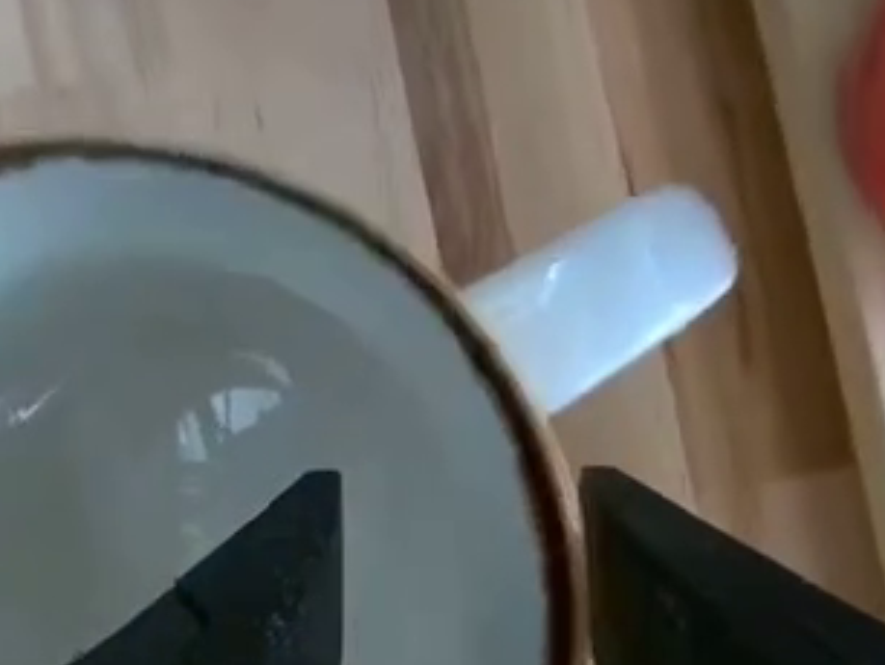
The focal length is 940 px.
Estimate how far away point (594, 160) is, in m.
0.208
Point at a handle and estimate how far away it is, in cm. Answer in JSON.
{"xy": [608, 290], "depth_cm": 10.1}
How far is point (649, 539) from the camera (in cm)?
8.5
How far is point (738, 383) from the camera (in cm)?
20.7
